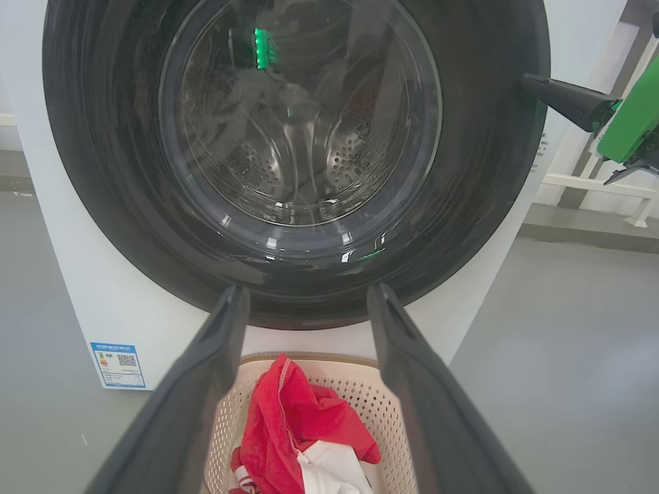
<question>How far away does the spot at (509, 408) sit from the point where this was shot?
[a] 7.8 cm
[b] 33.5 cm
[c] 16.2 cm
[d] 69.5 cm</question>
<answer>[d]</answer>
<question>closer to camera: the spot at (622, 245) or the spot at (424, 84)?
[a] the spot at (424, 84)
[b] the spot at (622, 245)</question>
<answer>[a]</answer>
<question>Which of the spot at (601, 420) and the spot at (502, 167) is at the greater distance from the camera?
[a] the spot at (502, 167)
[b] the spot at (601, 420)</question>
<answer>[b]</answer>
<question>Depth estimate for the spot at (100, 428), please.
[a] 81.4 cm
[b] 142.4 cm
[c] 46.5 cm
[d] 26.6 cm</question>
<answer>[c]</answer>
